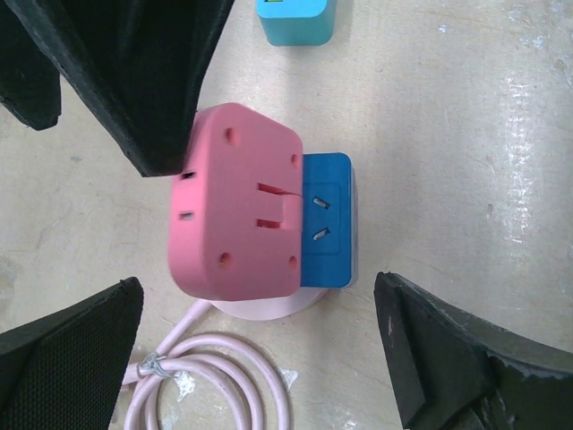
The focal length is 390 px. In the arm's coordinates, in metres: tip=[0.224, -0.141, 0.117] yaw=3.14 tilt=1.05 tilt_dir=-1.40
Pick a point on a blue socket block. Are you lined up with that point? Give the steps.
Blue socket block: at (298, 20)
Where the gripper would land, going straight down: (263, 281)
Error right in the image ≈ -0.004 m
Error up in the image ≈ 0.171 m
Image right, in the arm's axes = (cos(yaw), sin(yaw)) = (cos(3.14), sin(3.14)) = (-1.000, 0.002)
Image up, in the arm's axes = (-sin(yaw), cos(yaw)) = (-0.002, -1.000)
Move = error right × image right + error up × image up = -0.004 × (-1.000, 0.002) + 0.171 × (-0.002, -1.000) = (0.004, -0.171) m
Target = tip + move = (0.224, -0.141) + (0.004, -0.171) = (0.228, -0.312) m
Length of the move = √(0.004² + (-0.171)²) = 0.171 m
Lined up (within 0.02 m)? 0.171 ≥ 0.02, so no
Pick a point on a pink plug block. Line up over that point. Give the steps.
Pink plug block: at (235, 239)
Where the gripper would land, going straight down: (263, 281)
Error right in the image ≈ 0.000 m
Error up in the image ≈ 0.013 m
Image right, in the arm's axes = (cos(yaw), sin(yaw)) = (cos(3.14), sin(3.14)) = (-1.000, 0.002)
Image up, in the arm's axes = (-sin(yaw), cos(yaw)) = (-0.002, -1.000)
Move = error right × image right + error up × image up = 0.000 × (-1.000, 0.002) + 0.013 × (-0.002, -1.000) = (0.000, -0.013) m
Target = tip + move = (0.224, -0.141) + (0.000, -0.013) = (0.224, -0.154) m
Length of the move = √(0.000² + (-0.013)²) = 0.013 m
Lined up already (within 0.02 m)? 0.013 < 0.02, so yes
